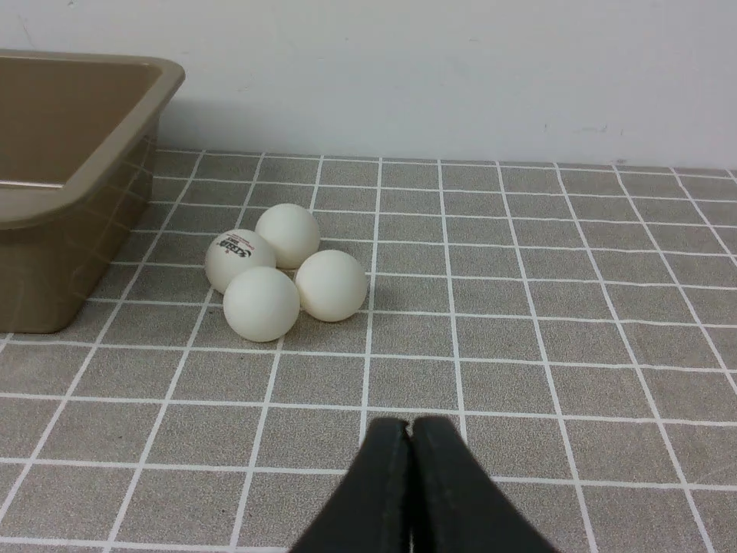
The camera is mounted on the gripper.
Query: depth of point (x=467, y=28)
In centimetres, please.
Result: approximately 51.8 cm
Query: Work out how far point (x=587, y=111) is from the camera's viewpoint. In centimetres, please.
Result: approximately 55.6 cm
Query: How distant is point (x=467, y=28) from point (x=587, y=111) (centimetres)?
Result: approximately 12.0 cm
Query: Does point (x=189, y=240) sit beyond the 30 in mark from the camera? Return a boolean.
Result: false
